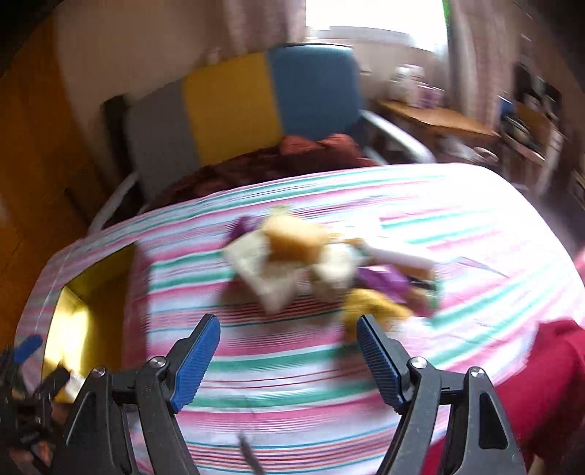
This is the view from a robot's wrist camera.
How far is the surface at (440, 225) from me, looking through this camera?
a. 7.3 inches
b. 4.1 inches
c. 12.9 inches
c

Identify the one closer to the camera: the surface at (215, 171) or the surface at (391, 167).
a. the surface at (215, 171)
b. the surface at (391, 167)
b

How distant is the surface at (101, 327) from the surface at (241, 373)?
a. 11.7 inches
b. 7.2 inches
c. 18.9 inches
a

